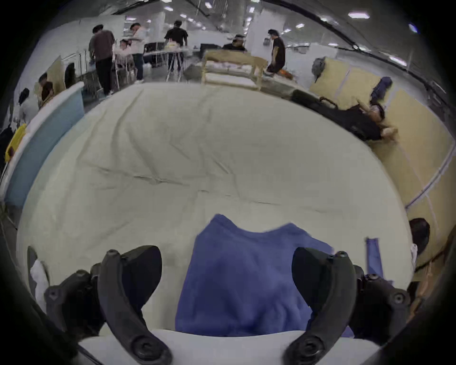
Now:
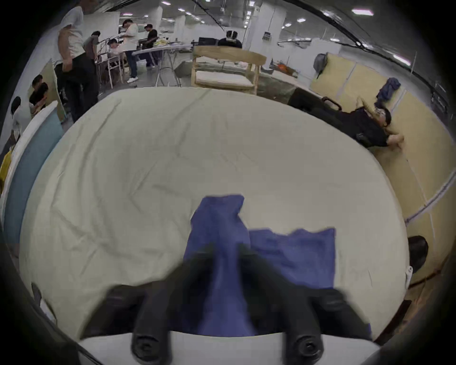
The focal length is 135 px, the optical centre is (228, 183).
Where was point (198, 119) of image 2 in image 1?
[218, 104]
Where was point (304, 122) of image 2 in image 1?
[303, 114]
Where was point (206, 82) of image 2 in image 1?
[216, 81]
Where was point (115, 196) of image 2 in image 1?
[155, 146]
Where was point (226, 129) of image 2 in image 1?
[242, 111]
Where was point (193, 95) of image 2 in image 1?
[209, 89]
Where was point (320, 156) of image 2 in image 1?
[318, 136]
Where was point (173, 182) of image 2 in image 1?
[207, 138]
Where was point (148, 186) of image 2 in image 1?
[186, 139]
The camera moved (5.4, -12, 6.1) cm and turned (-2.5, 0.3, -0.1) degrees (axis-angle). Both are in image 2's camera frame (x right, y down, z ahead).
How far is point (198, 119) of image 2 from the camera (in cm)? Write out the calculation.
Same point in image 1: (218, 104)
Lens distortion: too large to triangulate
Estimated depth: about 37.6 cm
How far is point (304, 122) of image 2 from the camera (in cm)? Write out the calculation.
Same point in image 1: (303, 114)
Lens distortion: too large to triangulate
Estimated depth: about 53.1 cm
